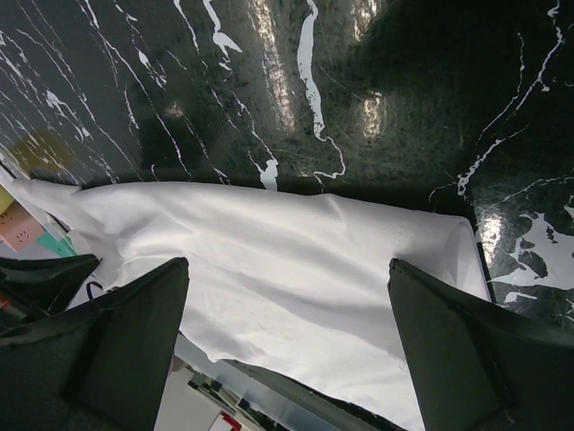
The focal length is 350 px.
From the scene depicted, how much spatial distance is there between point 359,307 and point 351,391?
176 mm

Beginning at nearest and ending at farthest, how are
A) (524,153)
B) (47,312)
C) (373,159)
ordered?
(524,153) → (373,159) → (47,312)

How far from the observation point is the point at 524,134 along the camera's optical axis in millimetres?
102

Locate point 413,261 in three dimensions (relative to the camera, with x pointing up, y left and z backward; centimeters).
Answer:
(-1.9, -5.6, -15.9)

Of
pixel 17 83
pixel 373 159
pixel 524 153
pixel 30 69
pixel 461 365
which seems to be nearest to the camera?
pixel 461 365

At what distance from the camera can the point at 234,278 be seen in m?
0.294

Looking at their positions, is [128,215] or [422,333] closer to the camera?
[422,333]

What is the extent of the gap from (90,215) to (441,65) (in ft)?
1.226

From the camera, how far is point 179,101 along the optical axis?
0.587 ft

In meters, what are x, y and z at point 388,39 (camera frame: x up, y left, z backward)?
(0.053, -0.029, -0.104)

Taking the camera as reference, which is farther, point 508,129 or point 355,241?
point 355,241

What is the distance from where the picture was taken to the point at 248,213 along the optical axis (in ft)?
0.683

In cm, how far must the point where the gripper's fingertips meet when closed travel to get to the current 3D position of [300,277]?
8.3

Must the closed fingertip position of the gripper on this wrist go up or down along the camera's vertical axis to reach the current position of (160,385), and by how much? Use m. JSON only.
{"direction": "down", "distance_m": 0.037}

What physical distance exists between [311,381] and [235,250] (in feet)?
0.660

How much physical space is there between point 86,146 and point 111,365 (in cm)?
25.6

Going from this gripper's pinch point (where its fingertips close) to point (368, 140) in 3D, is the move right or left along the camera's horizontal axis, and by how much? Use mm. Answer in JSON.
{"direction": "right", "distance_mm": 31}

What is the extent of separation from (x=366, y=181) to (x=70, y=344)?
4.65 inches

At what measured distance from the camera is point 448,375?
0.093 metres

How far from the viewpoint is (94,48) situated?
0.184 metres

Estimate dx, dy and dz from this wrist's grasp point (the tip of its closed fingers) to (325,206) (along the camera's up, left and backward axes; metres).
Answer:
(0.026, -0.018, -0.021)

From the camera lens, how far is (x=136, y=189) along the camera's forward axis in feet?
0.892

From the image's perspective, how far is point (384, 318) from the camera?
0.698ft

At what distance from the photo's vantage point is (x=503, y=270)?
0.144 meters

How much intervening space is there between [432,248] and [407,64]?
78 mm

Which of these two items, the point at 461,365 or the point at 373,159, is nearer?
the point at 461,365

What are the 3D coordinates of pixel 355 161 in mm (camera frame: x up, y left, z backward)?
(24, -27, -145)
